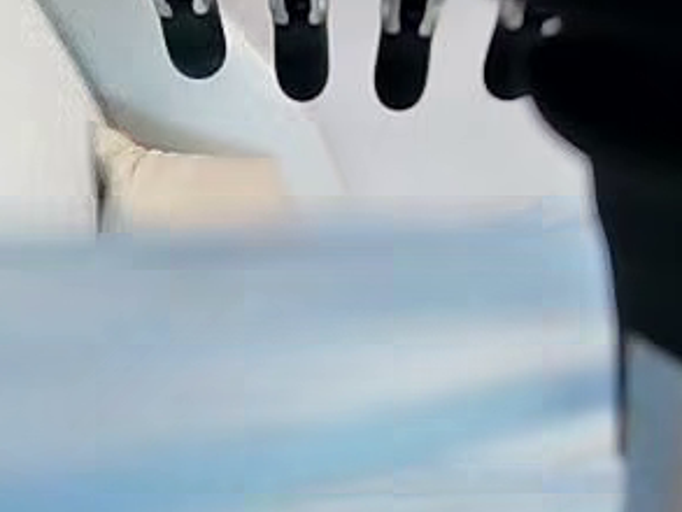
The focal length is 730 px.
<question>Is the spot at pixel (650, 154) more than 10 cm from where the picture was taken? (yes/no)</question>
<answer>No</answer>
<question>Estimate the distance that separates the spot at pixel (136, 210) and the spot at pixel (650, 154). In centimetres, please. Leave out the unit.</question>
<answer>91.8</answer>
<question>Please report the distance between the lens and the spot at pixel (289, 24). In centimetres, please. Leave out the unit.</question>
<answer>17.8</answer>
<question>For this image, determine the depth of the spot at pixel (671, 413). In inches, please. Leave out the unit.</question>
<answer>2.8</answer>
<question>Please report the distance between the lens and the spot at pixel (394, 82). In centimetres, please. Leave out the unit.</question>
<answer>20.0</answer>
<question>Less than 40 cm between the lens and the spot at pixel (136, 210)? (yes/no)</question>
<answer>No</answer>
